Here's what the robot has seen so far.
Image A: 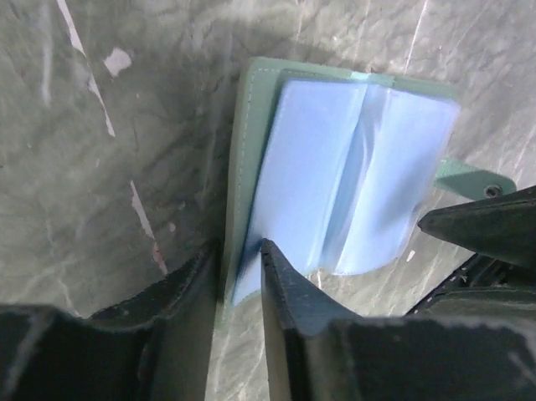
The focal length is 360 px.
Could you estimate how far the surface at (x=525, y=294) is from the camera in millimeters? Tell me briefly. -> The surface at (x=525, y=294) sits about 145 millimeters away.
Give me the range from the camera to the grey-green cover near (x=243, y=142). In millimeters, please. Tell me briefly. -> About 130 millimeters.
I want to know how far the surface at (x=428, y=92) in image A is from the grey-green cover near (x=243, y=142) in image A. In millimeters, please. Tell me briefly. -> Roughly 126 millimeters.
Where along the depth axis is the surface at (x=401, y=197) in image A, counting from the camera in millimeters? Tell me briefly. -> The camera is 203 millimeters from the surface at (x=401, y=197) in image A.
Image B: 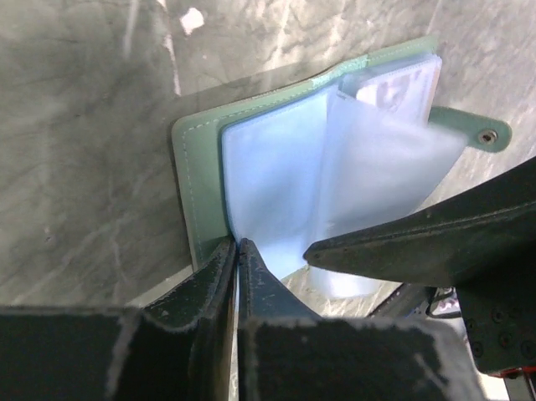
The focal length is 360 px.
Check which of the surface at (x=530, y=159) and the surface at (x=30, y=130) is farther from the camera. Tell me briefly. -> I'd go with the surface at (x=530, y=159).
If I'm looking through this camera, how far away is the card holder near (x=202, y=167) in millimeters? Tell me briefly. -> The card holder near (x=202, y=167) sits about 128 millimeters away.
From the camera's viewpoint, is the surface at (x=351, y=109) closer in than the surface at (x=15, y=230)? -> Nope
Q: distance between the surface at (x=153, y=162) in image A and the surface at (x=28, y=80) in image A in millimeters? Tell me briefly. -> Just about 42 millimeters.
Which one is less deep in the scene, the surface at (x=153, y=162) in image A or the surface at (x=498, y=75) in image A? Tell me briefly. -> the surface at (x=153, y=162) in image A
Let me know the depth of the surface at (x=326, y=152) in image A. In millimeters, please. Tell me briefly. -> Estimated at 159 millimeters.
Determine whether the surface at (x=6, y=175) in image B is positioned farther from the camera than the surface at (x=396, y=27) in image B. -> Nope
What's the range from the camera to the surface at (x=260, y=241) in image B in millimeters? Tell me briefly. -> Looks like 166 millimeters.
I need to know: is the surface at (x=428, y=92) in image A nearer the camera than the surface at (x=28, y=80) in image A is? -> Nope
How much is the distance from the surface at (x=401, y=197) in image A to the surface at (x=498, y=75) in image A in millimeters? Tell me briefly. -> Somewhere around 121 millimeters.
